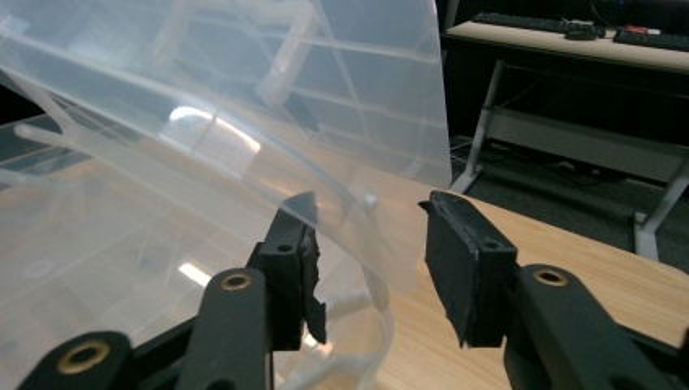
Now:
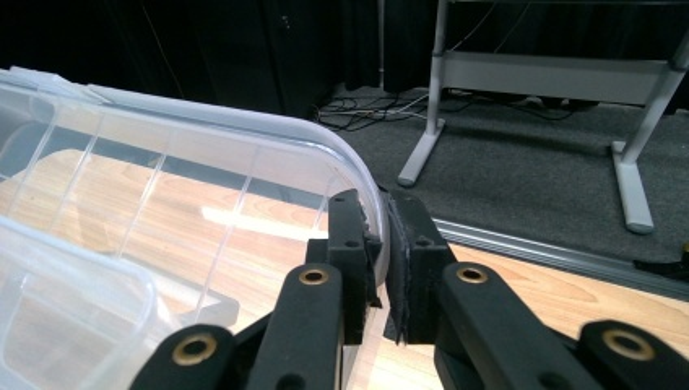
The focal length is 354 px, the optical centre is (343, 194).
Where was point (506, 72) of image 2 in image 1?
[545, 133]
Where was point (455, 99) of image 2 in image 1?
[494, 152]
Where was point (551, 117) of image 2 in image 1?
[581, 182]
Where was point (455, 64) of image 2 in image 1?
[501, 118]
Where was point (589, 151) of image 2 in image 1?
[612, 217]
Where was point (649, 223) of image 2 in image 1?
hidden
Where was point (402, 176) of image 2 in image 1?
hidden
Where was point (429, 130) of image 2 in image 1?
[468, 172]
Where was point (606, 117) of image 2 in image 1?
[632, 192]
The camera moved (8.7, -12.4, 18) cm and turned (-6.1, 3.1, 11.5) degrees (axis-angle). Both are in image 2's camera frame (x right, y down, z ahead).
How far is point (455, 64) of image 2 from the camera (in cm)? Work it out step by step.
In image 1: (501, 118)
Lens distortion: small
Without the rotation = (501, 118) rotated by (6.1, -3.1, -11.5) degrees = (461, 51)
Disparity in y = 51 − 64 = -13 px
Pixels from centre = 51 − 194 = -143 px
Depth = (focal length × move down − pixels from centre × move ahead) / disparity = (354 × (-12.4) − (-143) × 18) / (-13) = (-4389.6 − (-2574)) / (-13) = -1815.6 / (-13) = 139.7 cm
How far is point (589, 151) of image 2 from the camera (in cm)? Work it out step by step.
In image 1: (612, 217)
Lens distortion: small
Without the rotation = (612, 217) rotated by (6.1, -3.1, -11.5) degrees = (580, 129)
Disparity in y = 129 − 151 = -22 px
Pixels from centre = 129 − 194 = -65 px
Depth = (focal length × move down − pixels from centre × move ahead) / disparity = (354 × (-12.4) − (-65) × 18) / (-22) = (-4389.6 − (-1170)) / (-22) = -3219.6 / (-22) = 146.3 cm
